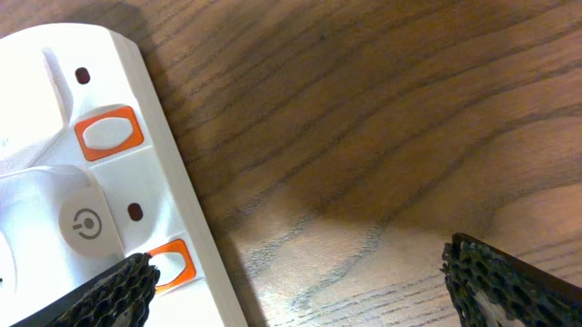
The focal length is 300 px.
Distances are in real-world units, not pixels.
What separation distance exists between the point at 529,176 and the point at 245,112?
11.0 centimetres

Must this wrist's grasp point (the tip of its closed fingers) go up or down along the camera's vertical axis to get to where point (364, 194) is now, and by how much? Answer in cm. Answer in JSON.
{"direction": "up", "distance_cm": 2.2}

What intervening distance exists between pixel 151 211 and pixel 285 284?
61 mm

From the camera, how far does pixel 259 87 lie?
122 mm

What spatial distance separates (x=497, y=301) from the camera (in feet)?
0.236

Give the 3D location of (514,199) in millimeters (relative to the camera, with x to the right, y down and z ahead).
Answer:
(83, 14, 107)

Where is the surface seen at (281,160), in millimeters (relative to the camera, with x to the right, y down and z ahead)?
(-3, -1, 121)

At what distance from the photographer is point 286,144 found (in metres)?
0.120

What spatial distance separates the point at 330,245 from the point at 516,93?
0.292ft

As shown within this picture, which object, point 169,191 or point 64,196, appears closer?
point 64,196

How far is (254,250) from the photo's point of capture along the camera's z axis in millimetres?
124

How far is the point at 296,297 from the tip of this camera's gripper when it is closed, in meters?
0.034

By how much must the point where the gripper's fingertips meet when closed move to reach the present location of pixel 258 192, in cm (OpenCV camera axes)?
(-1.2, -2.2, 2.8)

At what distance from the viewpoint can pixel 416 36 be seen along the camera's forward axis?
11.1 centimetres

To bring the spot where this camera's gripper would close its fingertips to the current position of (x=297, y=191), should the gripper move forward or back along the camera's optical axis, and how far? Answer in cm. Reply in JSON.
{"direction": "forward", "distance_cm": 2.6}

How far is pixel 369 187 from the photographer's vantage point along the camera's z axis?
0.116 metres

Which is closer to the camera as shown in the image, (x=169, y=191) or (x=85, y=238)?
(x=85, y=238)

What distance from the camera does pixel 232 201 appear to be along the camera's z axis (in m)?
0.125

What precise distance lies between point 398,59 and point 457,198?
0.057m

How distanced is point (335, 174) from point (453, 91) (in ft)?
0.177

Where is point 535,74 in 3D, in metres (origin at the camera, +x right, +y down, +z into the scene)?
(0.088, -0.032, 0.105)

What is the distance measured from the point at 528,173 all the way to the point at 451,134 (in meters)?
0.030

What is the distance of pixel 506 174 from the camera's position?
0.353 ft

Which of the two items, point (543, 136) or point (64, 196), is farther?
point (543, 136)

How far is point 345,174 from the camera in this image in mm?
117
